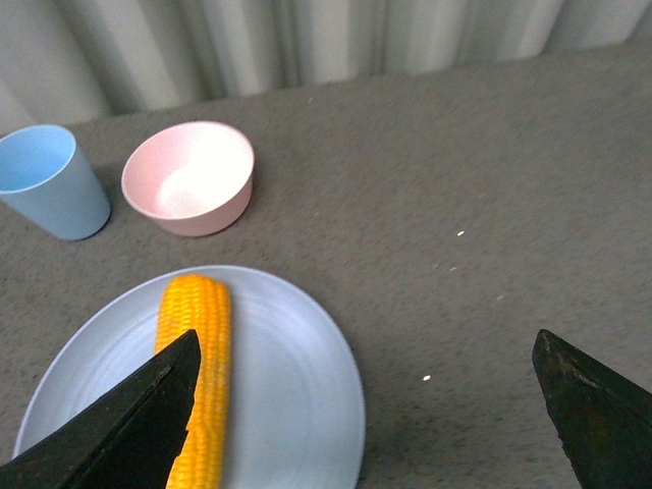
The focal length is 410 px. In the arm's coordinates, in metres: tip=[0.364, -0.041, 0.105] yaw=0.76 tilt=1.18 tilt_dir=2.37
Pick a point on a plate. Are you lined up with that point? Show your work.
Plate: at (295, 432)
Where the gripper would land if lowered vertically: (360, 468)
Offset right in the picture ≈ -0.042 m
Offset up in the picture ≈ 0.025 m
Picture right, in the arm's axes = (cos(yaw), sin(yaw)) = (cos(0.76), sin(0.76)) = (0.725, 0.689)
Picture up, in the arm's axes = (-sin(yaw), cos(yaw)) = (-0.689, 0.725)
Move = offset right × picture right + offset up × picture up = -0.042 × (0.725, 0.689) + 0.025 × (-0.689, 0.725) = (-0.048, -0.011) m
New position = tip + move = (0.364, -0.041) + (-0.048, -0.011) = (0.316, -0.052) m
Length of the move = √((-0.048)² + (-0.011)²) = 0.049 m
Lined up (within 0.02 m)? 0.049 ≥ 0.02, so no
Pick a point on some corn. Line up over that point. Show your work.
Corn: at (196, 303)
Where the gripper would land if lowered vertically: (360, 468)
Offset right in the picture ≈ -0.111 m
Offset up in the picture ≈ 0.099 m
Picture right, in the arm's axes = (cos(yaw), sin(yaw)) = (cos(0.76), sin(0.76)) = (0.725, 0.689)
Picture up, in the arm's axes = (-sin(yaw), cos(yaw)) = (-0.689, 0.725)
Move = offset right × picture right + offset up × picture up = -0.111 × (0.725, 0.689) + 0.099 × (-0.689, 0.725) = (-0.149, -0.005) m
New position = tip + move = (0.364, -0.041) + (-0.149, -0.005) = (0.215, -0.046) m
Length of the move = √((-0.149)² + (-0.005)²) = 0.149 m
Already lined up (within 0.02 m)? 0.149 ≥ 0.02, so no
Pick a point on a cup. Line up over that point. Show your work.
Cup: at (48, 180)
Where the gripper would land if lowered vertically: (360, 468)
Offset right in the picture ≈ -0.235 m
Offset up in the picture ≈ 0.186 m
Picture right, in the arm's axes = (cos(yaw), sin(yaw)) = (cos(0.76), sin(0.76)) = (0.725, 0.689)
Picture up, in the arm's axes = (-sin(yaw), cos(yaw)) = (-0.689, 0.725)
Move = offset right × picture right + offset up × picture up = -0.235 × (0.725, 0.689) + 0.186 × (-0.689, 0.725) = (-0.299, -0.027) m
New position = tip + move = (0.364, -0.041) + (-0.299, -0.027) = (0.065, -0.068) m
Length of the move = √((-0.299)² + (-0.027)²) = 0.300 m
Already lined up (within 0.02 m)? 0.300 ≥ 0.02, so no
